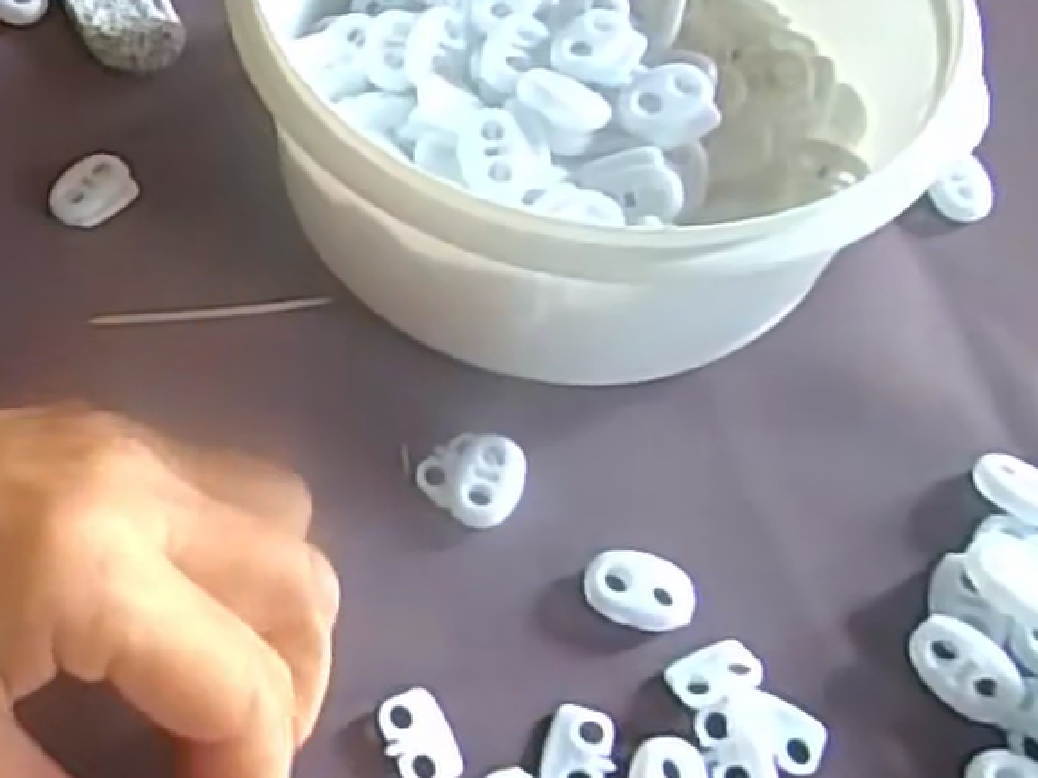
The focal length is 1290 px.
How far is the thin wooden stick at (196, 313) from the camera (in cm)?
31.6
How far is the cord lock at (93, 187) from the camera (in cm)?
33.3
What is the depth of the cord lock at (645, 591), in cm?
27.4
